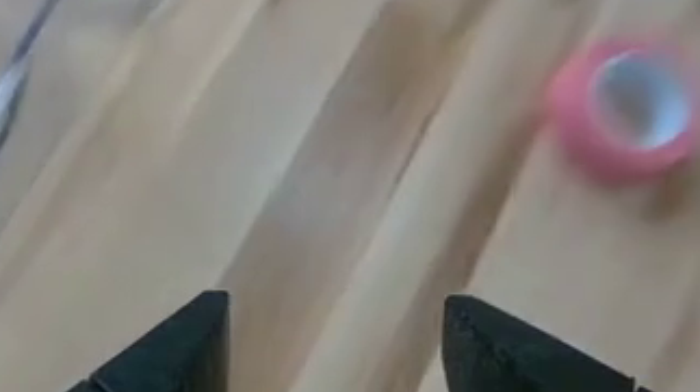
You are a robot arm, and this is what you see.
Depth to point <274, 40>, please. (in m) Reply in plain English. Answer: The distance from the camera to point <274, 40> is 0.300 m.
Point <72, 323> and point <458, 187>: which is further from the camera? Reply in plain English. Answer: Between point <72, 323> and point <458, 187>, the greater distance from the camera belongs to point <458, 187>.
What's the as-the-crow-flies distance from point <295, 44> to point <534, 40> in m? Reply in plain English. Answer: Going straight from point <295, 44> to point <534, 40> covers 0.113 m.
